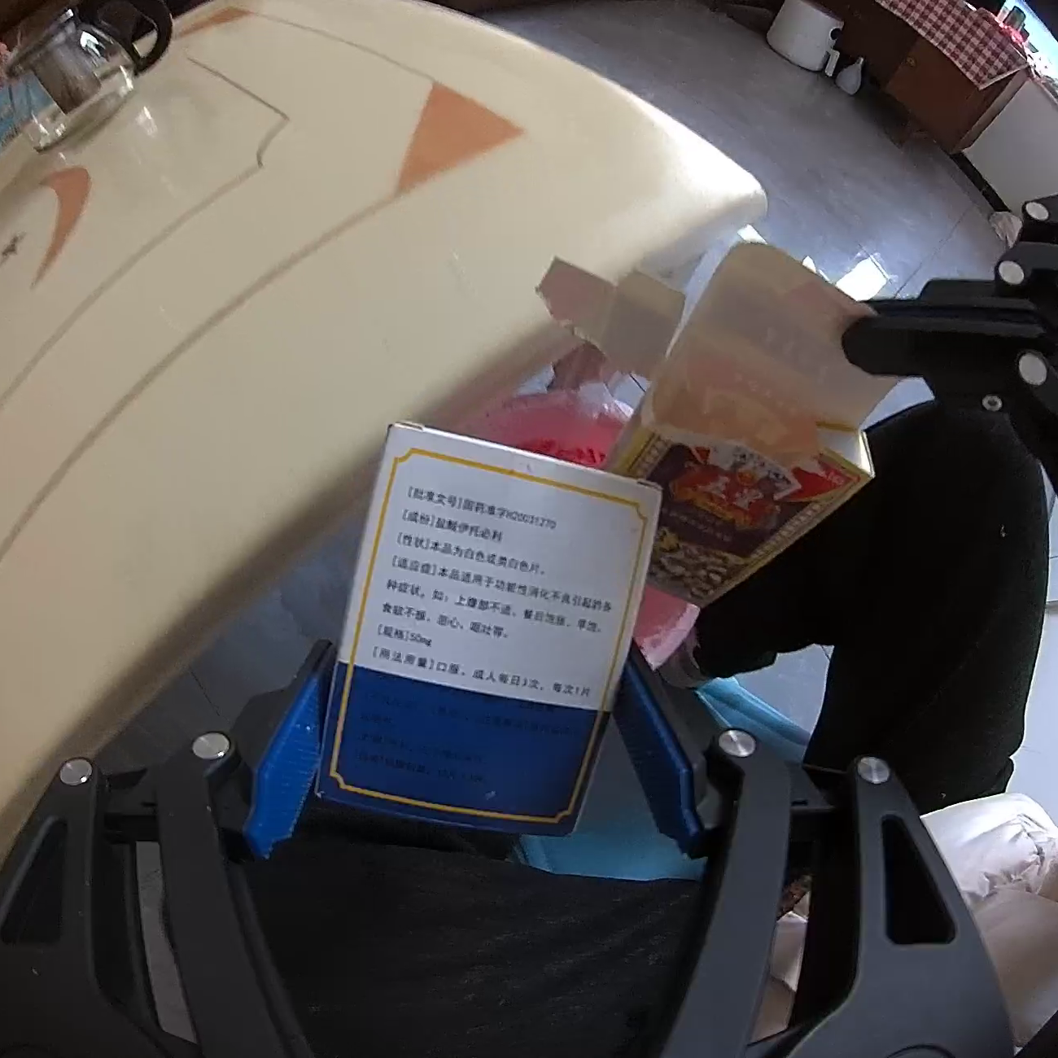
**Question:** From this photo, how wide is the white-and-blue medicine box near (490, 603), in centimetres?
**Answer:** 5.9 cm

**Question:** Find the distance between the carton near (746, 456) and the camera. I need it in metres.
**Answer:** Estimated at 0.108 m.

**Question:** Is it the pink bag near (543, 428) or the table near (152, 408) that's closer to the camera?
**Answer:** The table is closer.

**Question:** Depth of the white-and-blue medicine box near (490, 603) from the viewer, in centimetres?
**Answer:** That's 9.9 cm.

